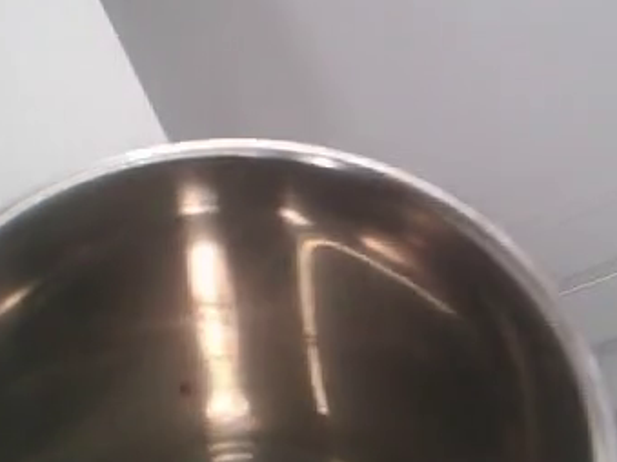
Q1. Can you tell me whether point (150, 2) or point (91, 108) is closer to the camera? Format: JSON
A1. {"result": "point (91, 108)"}

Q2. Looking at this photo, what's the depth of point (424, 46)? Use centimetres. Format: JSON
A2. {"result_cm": 88.5}

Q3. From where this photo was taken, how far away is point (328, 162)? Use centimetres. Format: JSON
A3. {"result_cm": 9.2}

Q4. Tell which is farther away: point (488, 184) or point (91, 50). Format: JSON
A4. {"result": "point (488, 184)"}

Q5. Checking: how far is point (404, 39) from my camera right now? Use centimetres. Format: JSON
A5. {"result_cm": 89.1}

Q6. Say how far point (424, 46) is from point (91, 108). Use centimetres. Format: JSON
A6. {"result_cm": 49.2}

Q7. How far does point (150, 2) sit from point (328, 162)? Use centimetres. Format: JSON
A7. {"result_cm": 94.0}

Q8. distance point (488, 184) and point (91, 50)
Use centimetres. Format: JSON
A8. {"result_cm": 49.6}

